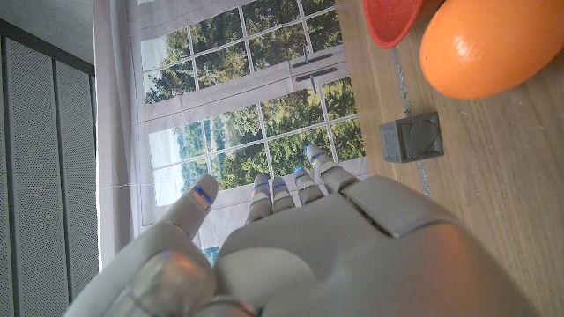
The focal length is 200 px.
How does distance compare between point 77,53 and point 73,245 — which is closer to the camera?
point 73,245

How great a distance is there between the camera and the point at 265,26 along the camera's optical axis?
2.202ft

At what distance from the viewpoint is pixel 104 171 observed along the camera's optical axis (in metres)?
0.68

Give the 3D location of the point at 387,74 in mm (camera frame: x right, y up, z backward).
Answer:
(210, 155, -376)

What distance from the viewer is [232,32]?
27.19 inches

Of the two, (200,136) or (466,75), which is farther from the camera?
(200,136)

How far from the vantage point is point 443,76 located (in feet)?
0.49

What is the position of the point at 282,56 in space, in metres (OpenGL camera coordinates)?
(0.017, 0.322, -0.651)

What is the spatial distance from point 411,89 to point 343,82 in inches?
13.08

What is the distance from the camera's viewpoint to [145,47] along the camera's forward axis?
2.433ft

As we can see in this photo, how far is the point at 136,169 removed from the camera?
2.248ft

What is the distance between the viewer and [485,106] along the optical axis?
0.634 ft

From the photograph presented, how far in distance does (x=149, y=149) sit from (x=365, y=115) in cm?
70.5

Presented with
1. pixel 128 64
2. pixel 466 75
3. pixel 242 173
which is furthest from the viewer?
pixel 128 64

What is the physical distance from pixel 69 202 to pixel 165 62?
3.449 ft

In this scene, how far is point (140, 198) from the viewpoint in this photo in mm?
669

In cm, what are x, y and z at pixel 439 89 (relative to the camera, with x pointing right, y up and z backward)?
(13.2, 5.5, -16.1)

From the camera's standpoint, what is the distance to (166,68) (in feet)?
2.35

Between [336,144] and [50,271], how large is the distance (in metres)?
1.52

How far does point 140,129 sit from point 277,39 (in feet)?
1.83

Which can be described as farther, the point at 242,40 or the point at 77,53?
the point at 77,53

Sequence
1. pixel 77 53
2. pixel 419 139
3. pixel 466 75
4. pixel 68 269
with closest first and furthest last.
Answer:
1. pixel 466 75
2. pixel 419 139
3. pixel 68 269
4. pixel 77 53

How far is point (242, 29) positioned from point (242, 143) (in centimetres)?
37.0
